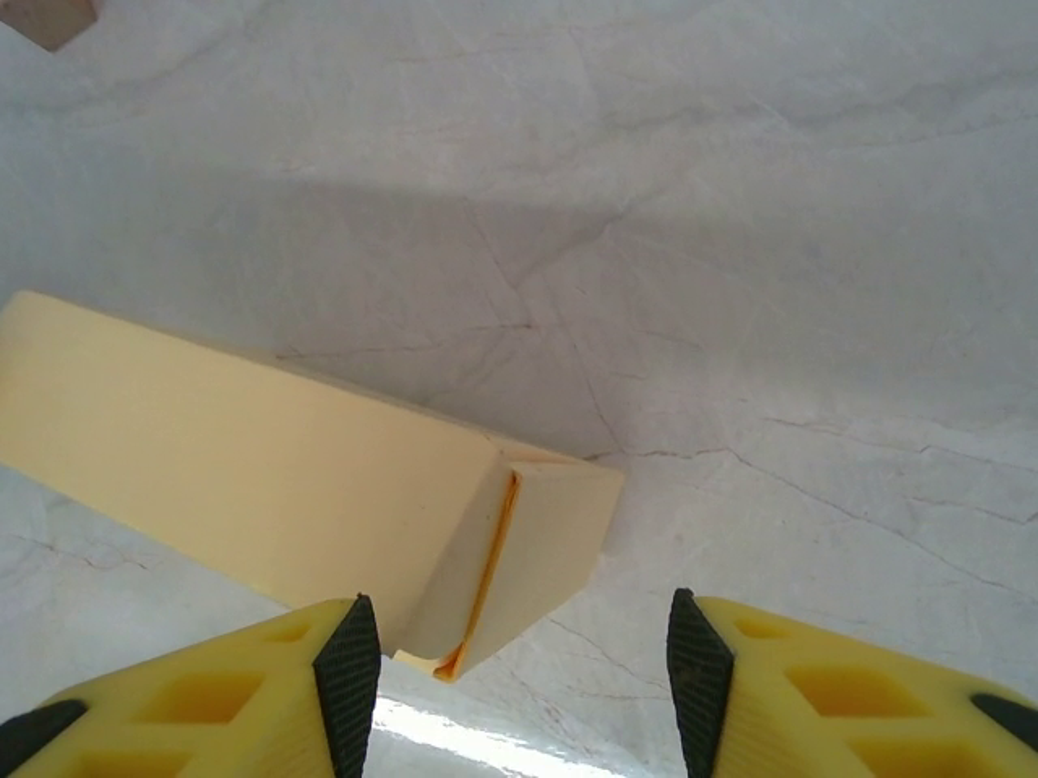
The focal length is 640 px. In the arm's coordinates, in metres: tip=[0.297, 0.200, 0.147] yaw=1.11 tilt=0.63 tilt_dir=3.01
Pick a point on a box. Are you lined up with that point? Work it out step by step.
Box: at (244, 472)
Where the gripper would land, going straight down: (603, 543)
Error right in the picture ≈ -0.067 m
Error up in the picture ≈ 0.024 m
Picture right, in the arm's axes = (cos(yaw), sin(yaw)) = (cos(1.11), sin(1.11)) = (0.445, 0.896)
Picture up, in the arm's axes = (-sin(yaw), cos(yaw)) = (-0.896, 0.445)
Move = error right · picture right + error up · picture up = -0.067 · (0.445, 0.896) + 0.024 · (-0.896, 0.445) = (-0.051, -0.049) m
Goal = tip + move = (0.297, 0.200) + (-0.051, -0.049) = (0.246, 0.151) m
Distance to move = √((-0.051)² + (-0.049)²) = 0.071 m
Lined up (within 0.02 m)? 0.071 ≥ 0.02, so no
